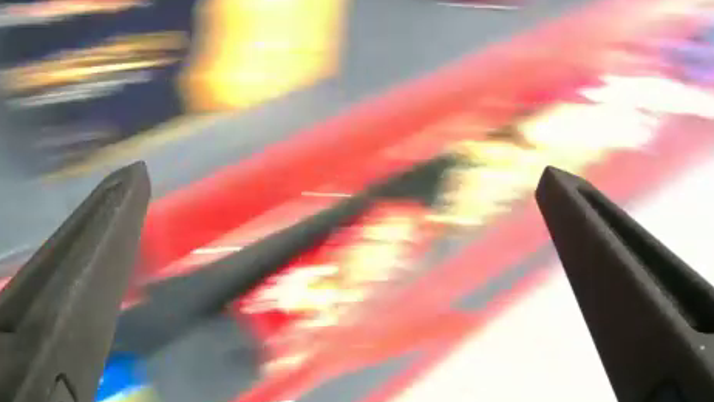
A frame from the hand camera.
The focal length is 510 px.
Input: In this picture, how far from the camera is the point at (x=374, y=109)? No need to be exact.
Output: 292 millimetres
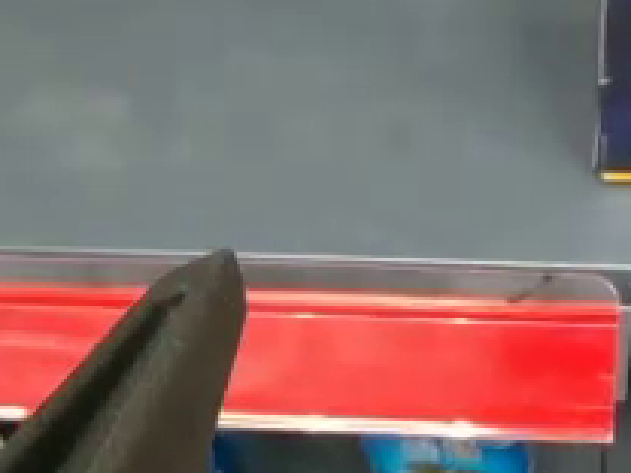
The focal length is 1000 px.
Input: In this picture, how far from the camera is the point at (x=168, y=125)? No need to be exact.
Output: 307 millimetres
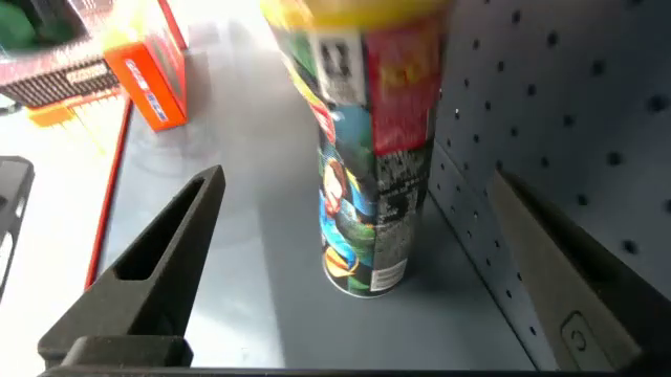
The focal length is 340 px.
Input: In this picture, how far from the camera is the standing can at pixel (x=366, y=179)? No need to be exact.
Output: 153 millimetres
